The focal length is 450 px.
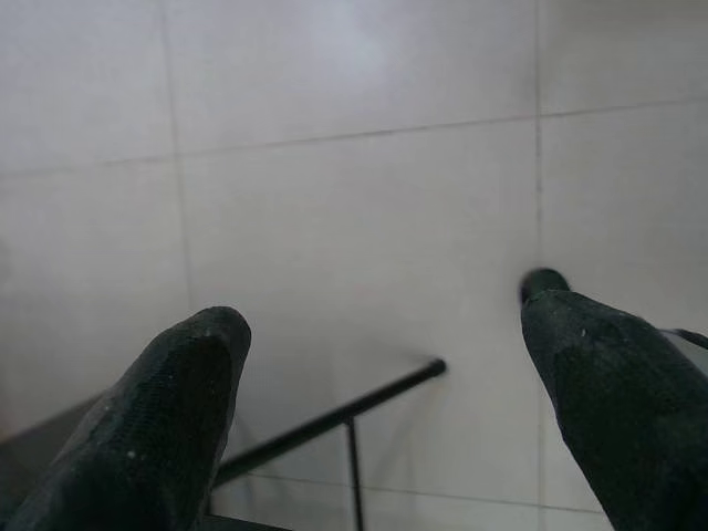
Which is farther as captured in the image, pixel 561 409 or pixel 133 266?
pixel 133 266

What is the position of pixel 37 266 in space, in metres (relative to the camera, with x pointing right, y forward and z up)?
(-0.649, 0.909, -0.008)

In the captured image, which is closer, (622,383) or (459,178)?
(622,383)

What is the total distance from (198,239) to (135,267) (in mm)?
151

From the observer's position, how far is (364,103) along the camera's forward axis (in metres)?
0.65

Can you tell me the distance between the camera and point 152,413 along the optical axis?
6.4 centimetres

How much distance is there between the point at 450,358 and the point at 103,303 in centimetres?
66.6

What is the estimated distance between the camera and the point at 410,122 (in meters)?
0.63

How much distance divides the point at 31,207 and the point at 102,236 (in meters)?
0.19

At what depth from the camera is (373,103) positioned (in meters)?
0.65

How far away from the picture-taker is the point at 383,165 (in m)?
0.65

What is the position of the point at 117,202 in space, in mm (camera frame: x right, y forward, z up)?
(-446, 839, 111)

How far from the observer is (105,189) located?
0.84 m

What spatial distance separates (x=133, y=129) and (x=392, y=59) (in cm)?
49.5

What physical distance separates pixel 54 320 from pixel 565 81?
1008 millimetres

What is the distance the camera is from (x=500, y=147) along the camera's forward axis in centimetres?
60.6

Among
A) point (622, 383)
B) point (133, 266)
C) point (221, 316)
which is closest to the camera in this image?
point (622, 383)

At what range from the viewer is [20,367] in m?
0.95

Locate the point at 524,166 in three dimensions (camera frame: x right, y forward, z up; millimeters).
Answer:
(229, 600, 129)

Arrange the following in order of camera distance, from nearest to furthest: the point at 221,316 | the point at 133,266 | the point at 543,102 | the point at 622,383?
the point at 622,383 → the point at 221,316 → the point at 543,102 → the point at 133,266

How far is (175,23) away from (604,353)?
880 millimetres

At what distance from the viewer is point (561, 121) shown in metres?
0.58

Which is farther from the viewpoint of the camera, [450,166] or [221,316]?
[450,166]
